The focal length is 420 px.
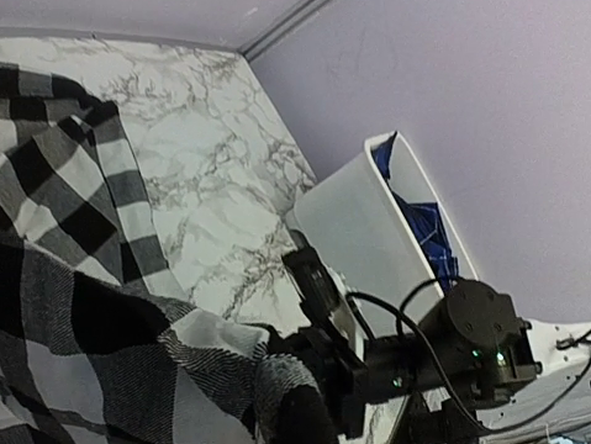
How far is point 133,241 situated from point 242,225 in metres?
0.196

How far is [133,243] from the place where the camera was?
0.358 metres

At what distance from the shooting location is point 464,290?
293 millimetres

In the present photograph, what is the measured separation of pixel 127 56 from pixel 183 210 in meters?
0.235

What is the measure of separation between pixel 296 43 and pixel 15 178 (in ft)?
2.094

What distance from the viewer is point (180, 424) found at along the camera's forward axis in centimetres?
12.7

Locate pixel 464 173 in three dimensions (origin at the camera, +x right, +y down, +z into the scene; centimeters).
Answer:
(31.0, -9.2, 72.1)

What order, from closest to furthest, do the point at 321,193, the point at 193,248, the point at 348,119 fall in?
the point at 193,248
the point at 321,193
the point at 348,119

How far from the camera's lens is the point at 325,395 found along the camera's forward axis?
296mm

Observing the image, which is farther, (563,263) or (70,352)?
(563,263)

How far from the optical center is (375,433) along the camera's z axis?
0.558 meters

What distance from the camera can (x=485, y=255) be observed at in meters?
0.737

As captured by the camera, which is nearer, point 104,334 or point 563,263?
point 104,334

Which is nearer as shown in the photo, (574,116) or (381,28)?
(574,116)

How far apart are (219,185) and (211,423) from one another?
1.428 feet

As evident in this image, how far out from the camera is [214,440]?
12.2 centimetres

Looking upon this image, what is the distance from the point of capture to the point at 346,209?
0.557 metres

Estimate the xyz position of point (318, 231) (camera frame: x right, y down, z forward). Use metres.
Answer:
(0.033, 0.013, 0.593)

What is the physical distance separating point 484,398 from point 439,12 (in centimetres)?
64.2

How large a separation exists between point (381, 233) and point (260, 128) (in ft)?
0.951

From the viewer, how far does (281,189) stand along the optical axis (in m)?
0.656

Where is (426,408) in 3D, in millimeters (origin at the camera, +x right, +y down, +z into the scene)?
(237, 331, 669)

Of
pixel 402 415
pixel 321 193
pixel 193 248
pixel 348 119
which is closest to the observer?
pixel 193 248
